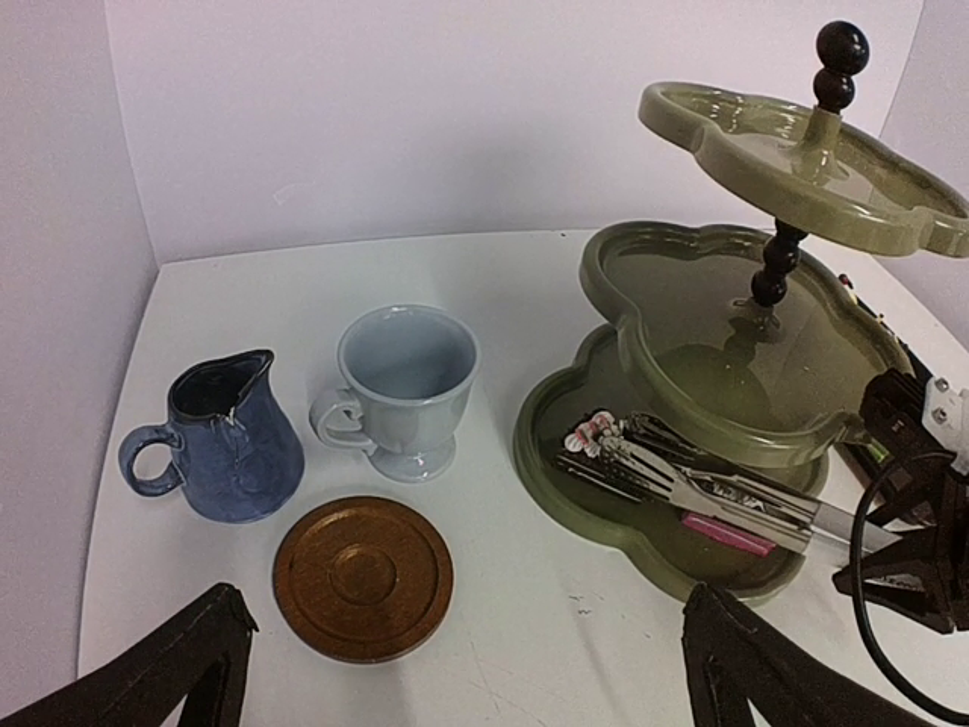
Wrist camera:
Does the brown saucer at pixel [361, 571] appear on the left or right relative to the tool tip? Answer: My answer: left.
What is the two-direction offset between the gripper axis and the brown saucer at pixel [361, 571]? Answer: It's 67 mm to the left and 157 mm down in the gripper's frame.
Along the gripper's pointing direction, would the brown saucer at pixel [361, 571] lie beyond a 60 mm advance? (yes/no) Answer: Yes.
